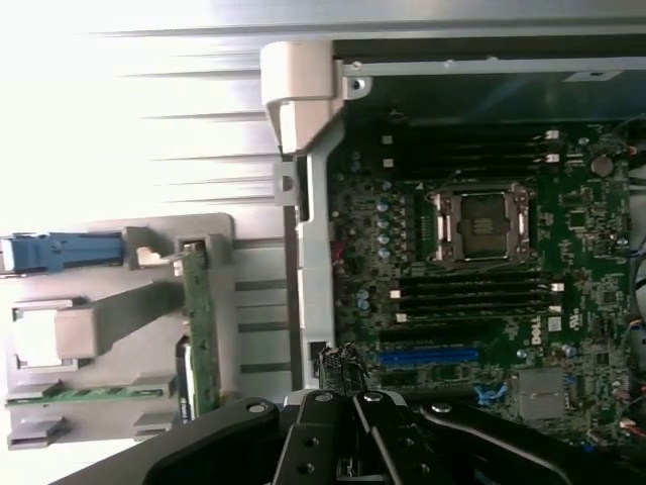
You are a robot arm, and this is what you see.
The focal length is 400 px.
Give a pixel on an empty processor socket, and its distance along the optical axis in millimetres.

(x=482, y=224), 368 mm

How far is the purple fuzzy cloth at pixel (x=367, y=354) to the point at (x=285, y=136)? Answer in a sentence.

I'd need a view that shows the purple fuzzy cloth, and this one doesn't.

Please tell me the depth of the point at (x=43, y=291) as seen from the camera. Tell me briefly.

About 371 mm.

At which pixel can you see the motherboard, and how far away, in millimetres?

(x=564, y=294), 375 mm

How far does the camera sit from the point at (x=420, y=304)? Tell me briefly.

366 mm.

